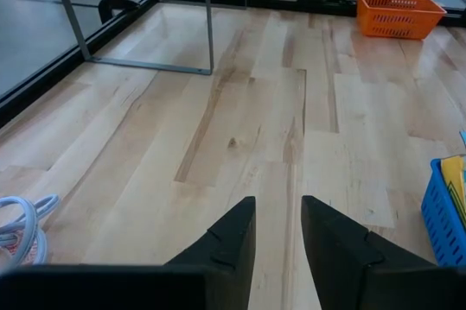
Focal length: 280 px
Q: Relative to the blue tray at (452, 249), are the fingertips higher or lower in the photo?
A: higher
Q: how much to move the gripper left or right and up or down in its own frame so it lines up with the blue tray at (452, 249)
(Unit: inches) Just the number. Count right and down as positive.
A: [5.4, 3.2]
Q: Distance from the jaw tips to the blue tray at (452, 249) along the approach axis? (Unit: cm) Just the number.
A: 7.5
